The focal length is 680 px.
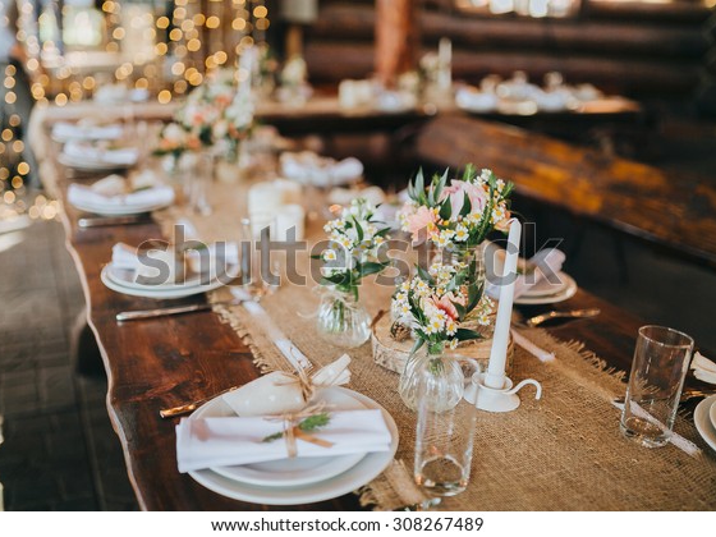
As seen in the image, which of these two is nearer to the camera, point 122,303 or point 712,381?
point 712,381

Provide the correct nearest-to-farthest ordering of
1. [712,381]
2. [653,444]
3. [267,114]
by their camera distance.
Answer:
[653,444], [712,381], [267,114]

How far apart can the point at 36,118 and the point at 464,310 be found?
361cm

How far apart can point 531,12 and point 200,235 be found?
7460 millimetres

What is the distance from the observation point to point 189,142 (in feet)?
9.09

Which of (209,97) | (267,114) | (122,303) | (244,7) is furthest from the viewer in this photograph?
(244,7)

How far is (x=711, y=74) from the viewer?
8859mm

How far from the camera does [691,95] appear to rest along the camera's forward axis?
9469mm

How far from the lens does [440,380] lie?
1.22 metres

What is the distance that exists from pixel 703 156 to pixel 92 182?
7569mm

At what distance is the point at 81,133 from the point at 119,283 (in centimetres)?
191

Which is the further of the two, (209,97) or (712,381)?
(209,97)

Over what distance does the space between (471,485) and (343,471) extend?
21cm

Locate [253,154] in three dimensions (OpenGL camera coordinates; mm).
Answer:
(-507, 556, -3311)

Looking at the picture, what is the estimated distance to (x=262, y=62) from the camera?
193 inches

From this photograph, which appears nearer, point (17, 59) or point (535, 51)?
point (17, 59)

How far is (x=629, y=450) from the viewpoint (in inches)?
47.6

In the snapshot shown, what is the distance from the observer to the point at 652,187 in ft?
10.5

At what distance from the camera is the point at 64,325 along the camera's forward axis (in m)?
3.54

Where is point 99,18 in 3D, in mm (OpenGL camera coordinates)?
(-3264, 3151, -8561)

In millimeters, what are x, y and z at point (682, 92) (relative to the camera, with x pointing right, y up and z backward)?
(4467, 2424, -9482)

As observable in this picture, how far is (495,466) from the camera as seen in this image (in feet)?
3.74

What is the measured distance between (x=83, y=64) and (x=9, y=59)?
330 cm
